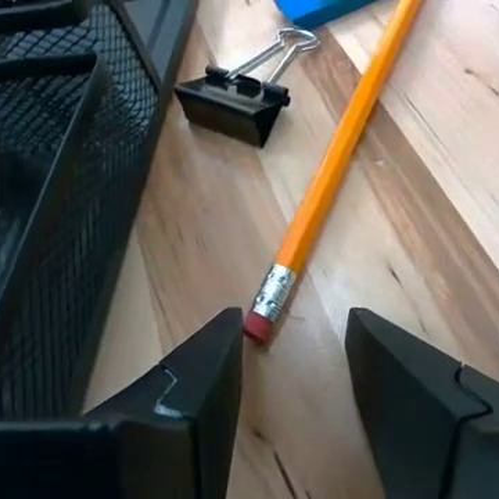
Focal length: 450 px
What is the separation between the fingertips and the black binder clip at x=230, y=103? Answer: ~7.5 cm.
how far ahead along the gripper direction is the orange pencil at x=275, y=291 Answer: ~0.6 cm.
